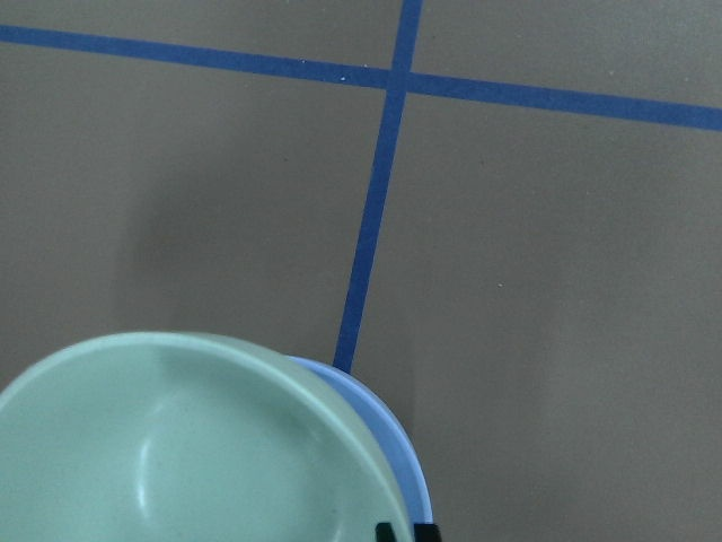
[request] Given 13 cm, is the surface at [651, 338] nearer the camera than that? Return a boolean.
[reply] False
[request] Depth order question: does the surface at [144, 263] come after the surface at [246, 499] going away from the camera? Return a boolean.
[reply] True
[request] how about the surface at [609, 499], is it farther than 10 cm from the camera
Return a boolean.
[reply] True
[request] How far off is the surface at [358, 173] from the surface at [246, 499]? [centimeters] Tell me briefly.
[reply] Just about 15.9 cm.
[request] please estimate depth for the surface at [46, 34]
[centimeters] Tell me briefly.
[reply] Looks like 30.3 cm.
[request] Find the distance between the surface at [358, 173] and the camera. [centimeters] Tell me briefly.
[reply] Around 26.7 cm.
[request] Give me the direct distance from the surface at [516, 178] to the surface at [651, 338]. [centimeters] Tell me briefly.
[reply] Roughly 9.7 cm.
